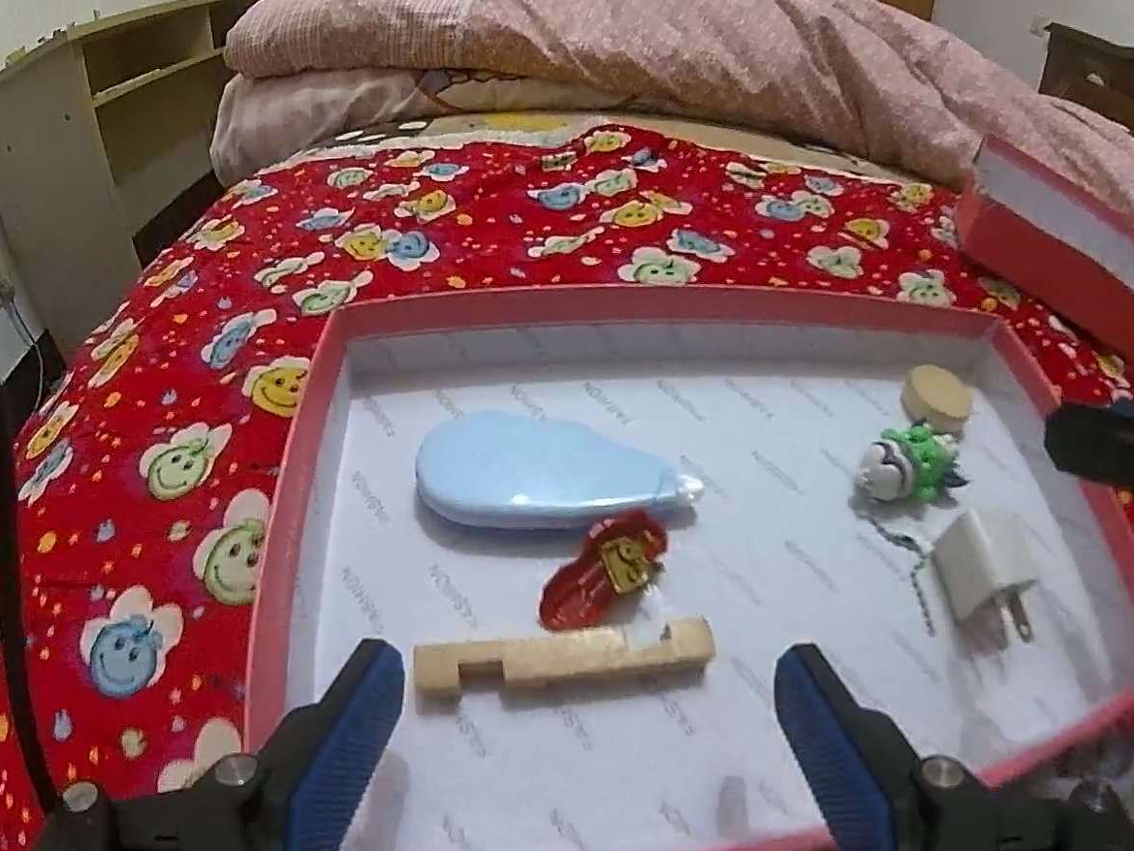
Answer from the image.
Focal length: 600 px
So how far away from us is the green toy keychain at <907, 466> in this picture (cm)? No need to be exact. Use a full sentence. The green toy keychain at <907, 466> has a depth from the camera of 18cm.
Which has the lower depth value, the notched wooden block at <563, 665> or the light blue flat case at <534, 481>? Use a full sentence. Comparing the notched wooden block at <563, 665> and the light blue flat case at <534, 481>, the smaller distance from the camera belongs to the notched wooden block.
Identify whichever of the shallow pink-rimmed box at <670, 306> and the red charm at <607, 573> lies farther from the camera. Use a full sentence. Out of the shallow pink-rimmed box at <670, 306> and the red charm at <607, 573>, the one further from the camera is the shallow pink-rimmed box.
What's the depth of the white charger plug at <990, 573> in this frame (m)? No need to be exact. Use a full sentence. The camera sees the white charger plug at <990, 573> at a depth of 0.15m.
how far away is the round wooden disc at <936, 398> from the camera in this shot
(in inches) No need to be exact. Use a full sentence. The depth of the round wooden disc at <936, 398> is 8in.
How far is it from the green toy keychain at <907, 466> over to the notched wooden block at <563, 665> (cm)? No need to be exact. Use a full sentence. The direct distance between the green toy keychain at <907, 466> and the notched wooden block at <563, 665> works out to 13cm.
